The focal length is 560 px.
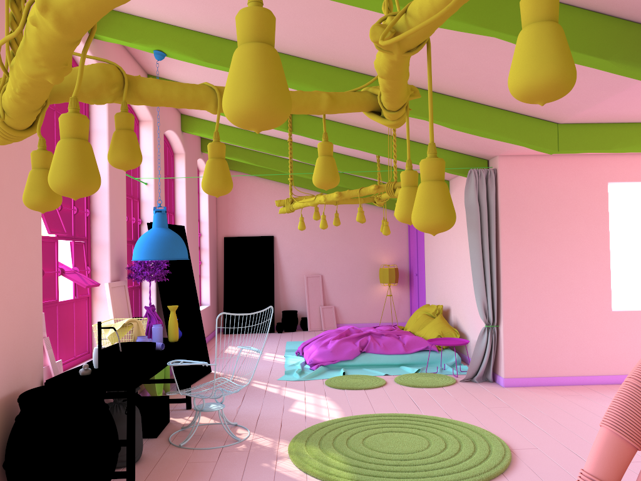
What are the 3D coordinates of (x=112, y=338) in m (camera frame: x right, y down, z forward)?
(-1.92, 0.85, 5.13)

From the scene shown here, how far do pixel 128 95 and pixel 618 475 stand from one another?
1.61 metres

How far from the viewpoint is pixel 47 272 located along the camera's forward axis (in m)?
4.70

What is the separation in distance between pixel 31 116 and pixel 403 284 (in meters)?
11.8

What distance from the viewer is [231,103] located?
2.55 ft

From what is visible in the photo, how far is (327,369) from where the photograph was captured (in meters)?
8.26

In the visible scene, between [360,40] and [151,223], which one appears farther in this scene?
[151,223]

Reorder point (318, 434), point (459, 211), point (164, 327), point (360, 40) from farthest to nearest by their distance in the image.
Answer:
point (459, 211) > point (164, 327) > point (318, 434) > point (360, 40)

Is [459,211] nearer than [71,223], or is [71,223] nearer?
[71,223]

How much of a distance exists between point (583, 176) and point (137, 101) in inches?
261

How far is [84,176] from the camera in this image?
1.12 m

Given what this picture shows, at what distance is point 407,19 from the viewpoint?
47.3 inches

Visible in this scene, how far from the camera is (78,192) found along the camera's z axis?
1.13 m

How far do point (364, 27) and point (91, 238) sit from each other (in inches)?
136

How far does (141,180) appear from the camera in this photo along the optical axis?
7.51 m

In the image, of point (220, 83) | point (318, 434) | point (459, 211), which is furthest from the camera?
point (459, 211)

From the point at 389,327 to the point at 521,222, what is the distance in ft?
11.8

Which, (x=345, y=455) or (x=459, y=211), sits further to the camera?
(x=459, y=211)

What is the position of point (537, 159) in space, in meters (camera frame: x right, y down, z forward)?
(2.76, -1.11, 7.07)

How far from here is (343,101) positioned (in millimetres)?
1993

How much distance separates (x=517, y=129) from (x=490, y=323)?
9.22 ft

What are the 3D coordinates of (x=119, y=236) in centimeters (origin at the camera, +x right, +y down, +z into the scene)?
(-218, -11, 602)

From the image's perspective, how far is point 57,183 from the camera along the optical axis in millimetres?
1112
